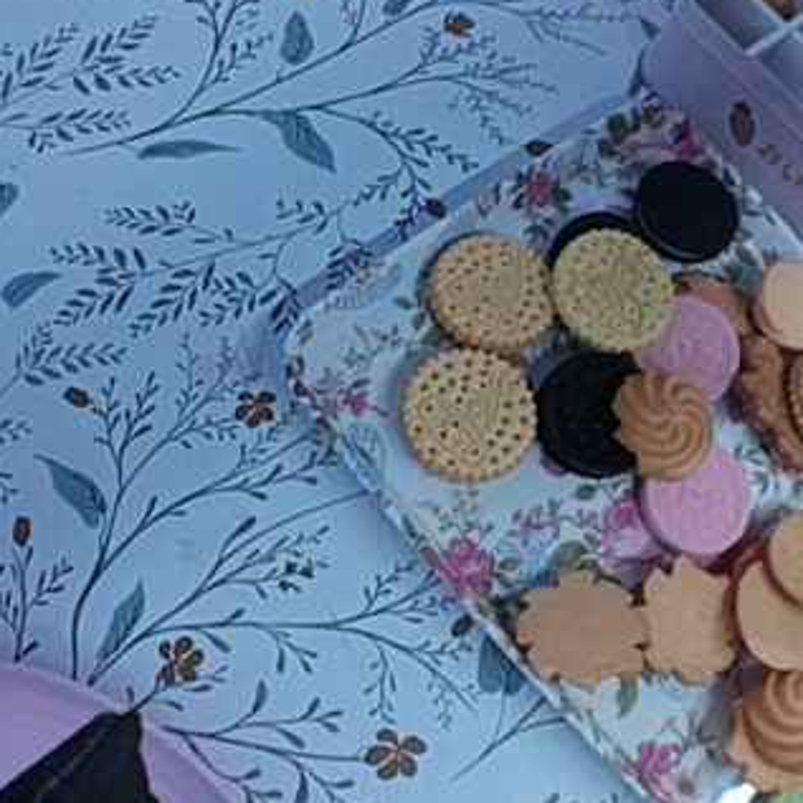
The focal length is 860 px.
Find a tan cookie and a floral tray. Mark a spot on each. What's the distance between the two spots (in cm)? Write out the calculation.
Tan cookie: at (464, 409), depth ≈ 29.4 cm
Floral tray: at (500, 538), depth ≈ 29.2 cm
Difference across the image ≈ 4.6 cm
Depth difference = 29.4 − 29.2 = 0.2 cm
Straight-line distance = √(difference across the image² + depth difference²) = √(4.6² + 0.2²) = 4.6 cm
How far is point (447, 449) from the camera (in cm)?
28.7
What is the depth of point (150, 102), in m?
0.323
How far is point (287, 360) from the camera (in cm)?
28.1
